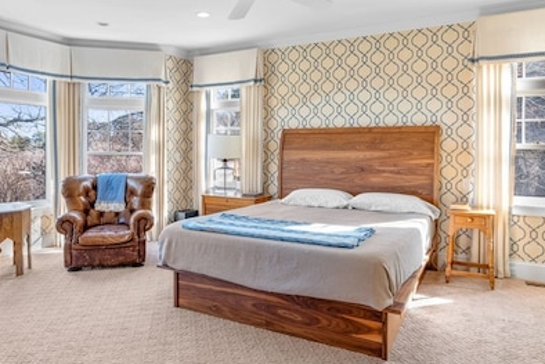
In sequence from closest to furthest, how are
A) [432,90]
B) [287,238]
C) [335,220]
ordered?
[287,238] → [335,220] → [432,90]

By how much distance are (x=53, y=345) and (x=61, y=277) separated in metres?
1.58

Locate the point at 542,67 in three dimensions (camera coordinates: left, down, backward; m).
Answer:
(-2.72, -1.17, -4.37)

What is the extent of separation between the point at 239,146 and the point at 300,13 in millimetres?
1857

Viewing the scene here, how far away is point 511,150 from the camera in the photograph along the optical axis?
171 inches

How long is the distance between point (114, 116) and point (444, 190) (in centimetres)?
430

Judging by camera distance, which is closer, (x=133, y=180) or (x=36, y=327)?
(x=36, y=327)

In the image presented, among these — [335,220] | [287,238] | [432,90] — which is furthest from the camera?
[432,90]

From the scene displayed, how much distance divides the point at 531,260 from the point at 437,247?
0.86 m

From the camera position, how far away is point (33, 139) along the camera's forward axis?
5263mm

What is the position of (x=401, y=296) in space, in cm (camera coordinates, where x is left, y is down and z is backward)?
(-83, 74, -285)

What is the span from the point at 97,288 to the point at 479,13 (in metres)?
4.63

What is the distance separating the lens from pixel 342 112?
5.20m

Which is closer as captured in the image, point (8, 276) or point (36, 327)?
point (36, 327)

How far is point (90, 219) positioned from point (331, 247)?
322cm

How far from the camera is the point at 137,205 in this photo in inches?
197

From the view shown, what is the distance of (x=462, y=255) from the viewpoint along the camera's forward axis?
15.2 feet

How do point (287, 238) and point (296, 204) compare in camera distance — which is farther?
point (296, 204)

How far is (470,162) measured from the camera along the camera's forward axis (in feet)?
15.0

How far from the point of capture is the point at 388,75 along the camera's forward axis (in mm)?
4890

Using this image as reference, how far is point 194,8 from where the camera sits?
4257mm

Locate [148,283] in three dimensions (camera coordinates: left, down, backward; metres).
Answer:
(1.20, 0.97, -4.16)

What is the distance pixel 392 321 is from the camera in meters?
2.78
